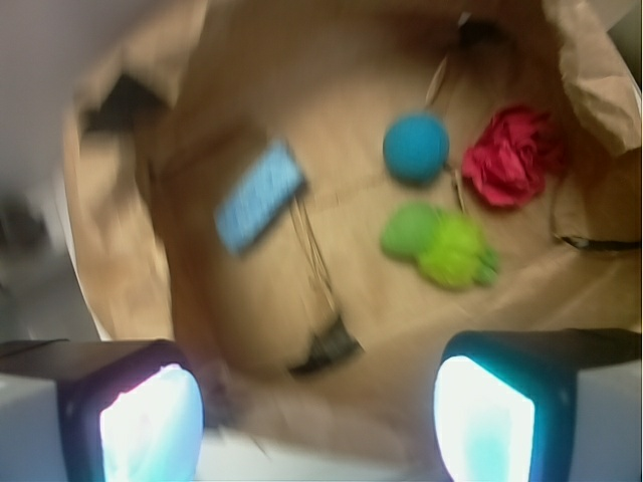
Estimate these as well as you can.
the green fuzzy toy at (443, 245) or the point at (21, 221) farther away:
The point at (21, 221)
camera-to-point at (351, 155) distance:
228mm
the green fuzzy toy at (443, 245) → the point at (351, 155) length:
87mm
